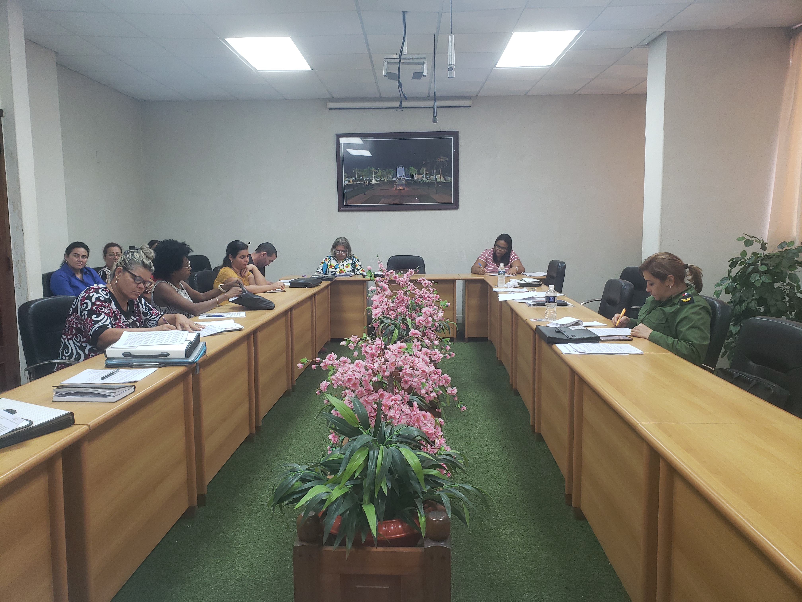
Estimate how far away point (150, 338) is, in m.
2.72
